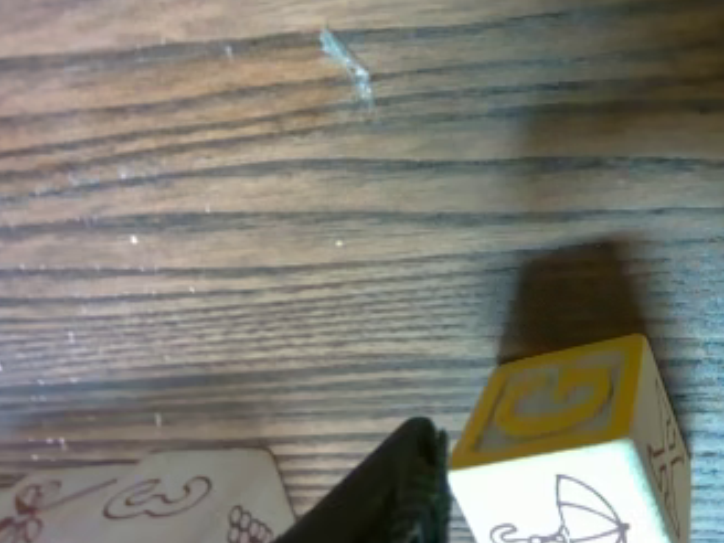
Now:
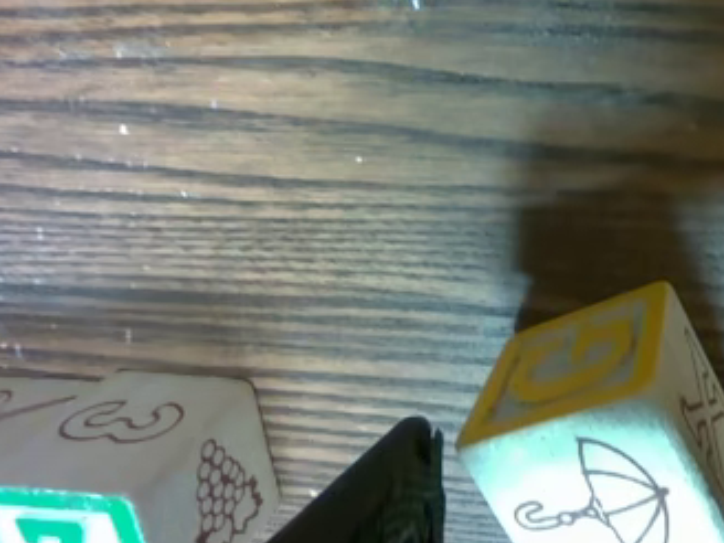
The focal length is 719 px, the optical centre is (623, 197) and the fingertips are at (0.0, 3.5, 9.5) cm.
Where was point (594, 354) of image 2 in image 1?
[575, 397]
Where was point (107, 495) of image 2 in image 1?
out of view
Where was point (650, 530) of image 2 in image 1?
out of view
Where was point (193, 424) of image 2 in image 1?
[220, 494]
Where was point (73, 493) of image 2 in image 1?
out of view
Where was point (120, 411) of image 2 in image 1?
[155, 489]
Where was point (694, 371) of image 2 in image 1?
[659, 419]
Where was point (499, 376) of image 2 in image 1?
[485, 407]
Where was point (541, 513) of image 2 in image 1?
[515, 535]
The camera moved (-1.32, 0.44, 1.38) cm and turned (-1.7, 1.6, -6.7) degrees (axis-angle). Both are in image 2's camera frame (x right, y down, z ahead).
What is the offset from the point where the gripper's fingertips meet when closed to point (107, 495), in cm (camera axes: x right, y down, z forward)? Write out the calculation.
Match in image 1: out of view, so can't triangulate
Depth by eye ≈ 10.7 cm
Right of the camera = (x - centre x) · depth / focal length = (107 - 623) · 10.7 / 719 = -7.7 cm
Down from the camera = (y - centre y) · depth / focal length = (495 - 197) · 10.7 / 719 = 4.4 cm
From the fingertips = (right, down, depth) - fingertips = (-7.7, 4.4, 10.7) - (0.0, 3.5, 9.5) = (-7.7, 0.9, 1.2) cm
Would closing now pinch that exact spot? no
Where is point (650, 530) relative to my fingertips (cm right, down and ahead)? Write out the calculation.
Match in image 1: out of view, so can't triangulate
Depth by eye ≈ 9.1 cm
Right of the camera = (x - centre x) · depth / focal length = (650 - 623) · 9.1 / 719 = 0.3 cm
Down from the camera = (y - centre y) · depth / focal length = (530 - 197) · 9.1 / 719 = 4.2 cm
From the fingertips = (right, down, depth) - fingertips = (0.3, 4.2, 9.1) - (0.0, 3.5, 9.5) = (0.3, 0.7, -0.4) cm
Would closing now pinch that exact spot? yes
